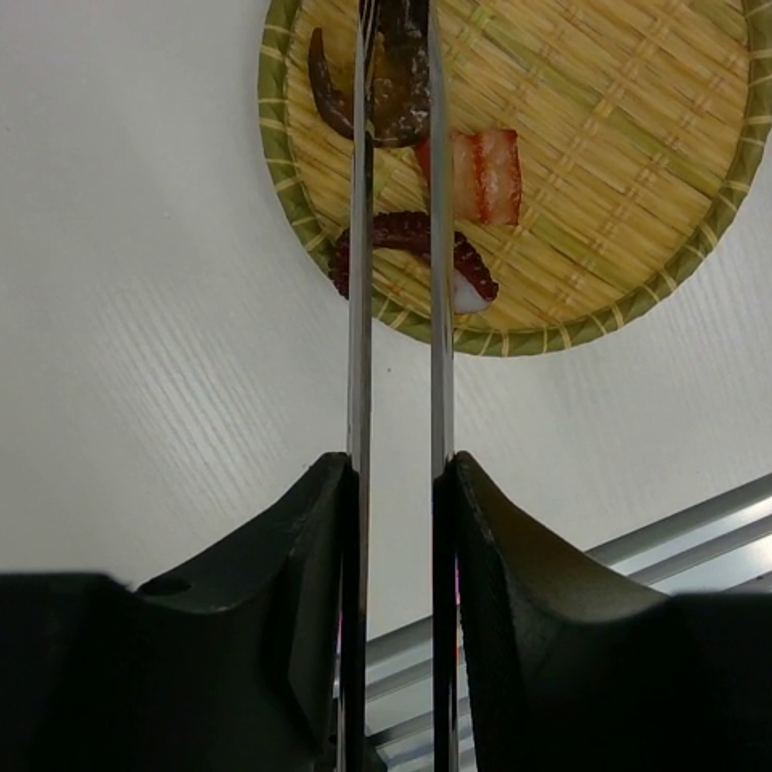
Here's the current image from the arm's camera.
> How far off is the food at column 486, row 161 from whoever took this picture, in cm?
Its depth is about 22.3 centimeters.
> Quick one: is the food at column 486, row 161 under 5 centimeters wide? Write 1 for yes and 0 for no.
1
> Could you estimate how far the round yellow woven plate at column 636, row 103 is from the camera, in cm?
That's 22.4 centimeters.
